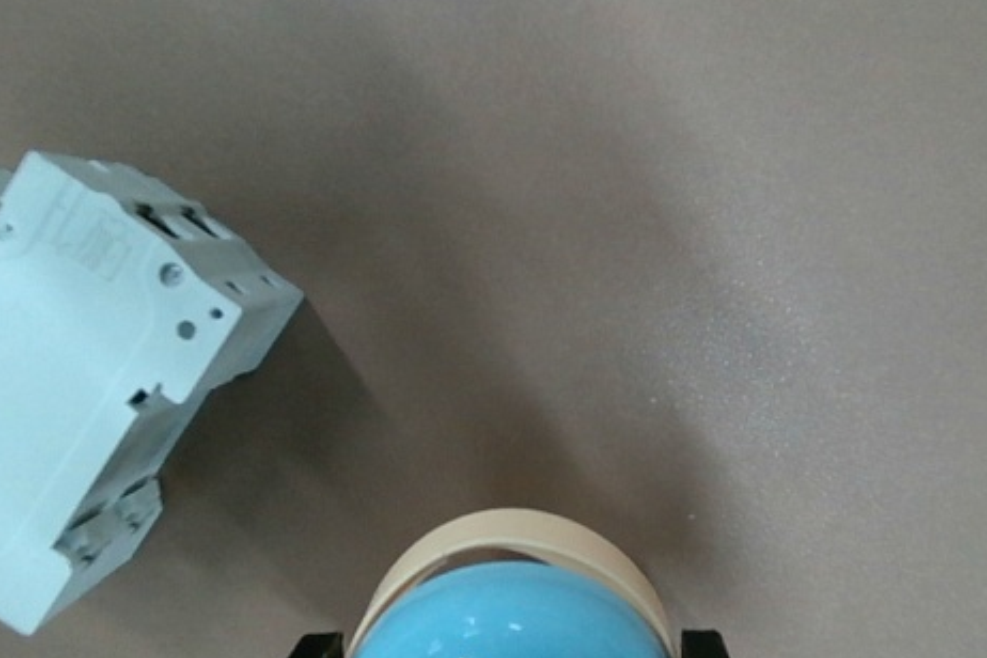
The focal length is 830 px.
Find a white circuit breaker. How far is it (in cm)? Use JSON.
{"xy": [69, 306], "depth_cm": 13.7}
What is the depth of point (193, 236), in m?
0.15
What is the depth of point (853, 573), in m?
0.18
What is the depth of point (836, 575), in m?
0.18
